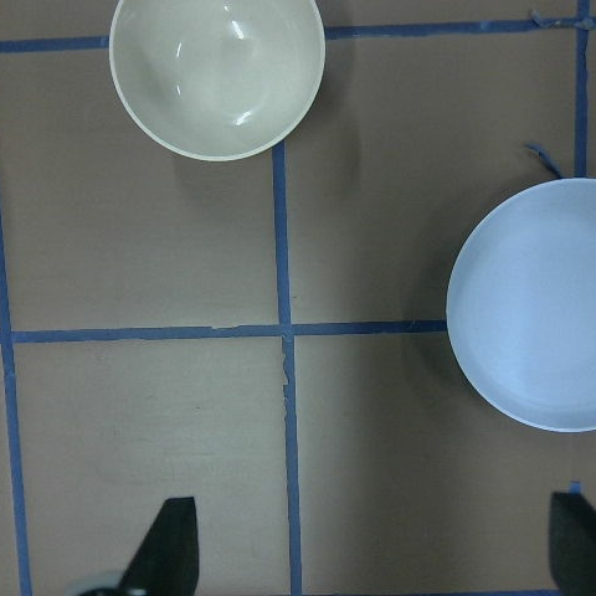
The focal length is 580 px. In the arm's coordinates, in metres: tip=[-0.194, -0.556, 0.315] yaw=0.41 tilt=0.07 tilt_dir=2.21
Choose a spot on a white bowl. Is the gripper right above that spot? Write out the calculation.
White bowl: pixel (217, 77)
Where the gripper would land: (349, 351)
Offset right in the picture ≈ -0.101 m
Offset up in the picture ≈ 0.225 m
Picture right, in the arm's axes = (cos(yaw), sin(yaw)) = (cos(0.41), sin(0.41)) = (0.917, 0.399)
Picture up, in the arm's axes = (-sin(yaw), cos(yaw)) = (-0.399, 0.917)
Move = offset right · picture right + offset up · picture up = -0.101 · (0.917, 0.399) + 0.225 · (-0.399, 0.917) = (-0.182, 0.166) m
New position = tip + move = (-0.194, -0.556) + (-0.182, 0.166) = (-0.376, -0.390) m
Length of the move = √((-0.182)² + 0.166²) = 0.246 m
Lined up (within 0.02 m)? 0.246 ≥ 0.02, so no
